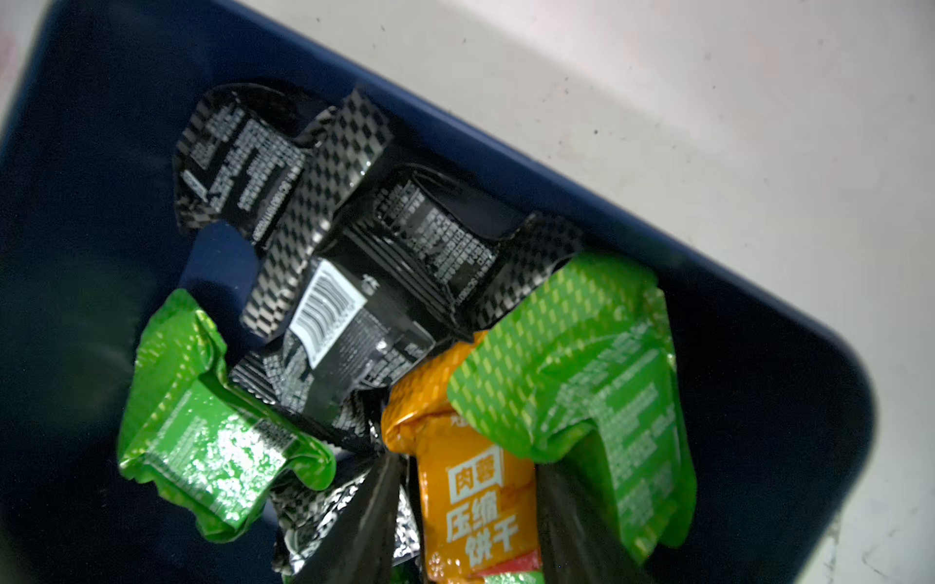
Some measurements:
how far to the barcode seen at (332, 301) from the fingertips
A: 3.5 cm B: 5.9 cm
B
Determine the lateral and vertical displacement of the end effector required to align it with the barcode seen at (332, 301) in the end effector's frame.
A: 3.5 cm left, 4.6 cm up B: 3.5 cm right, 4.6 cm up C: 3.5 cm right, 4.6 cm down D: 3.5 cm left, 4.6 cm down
A
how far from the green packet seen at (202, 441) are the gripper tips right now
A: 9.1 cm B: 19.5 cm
A
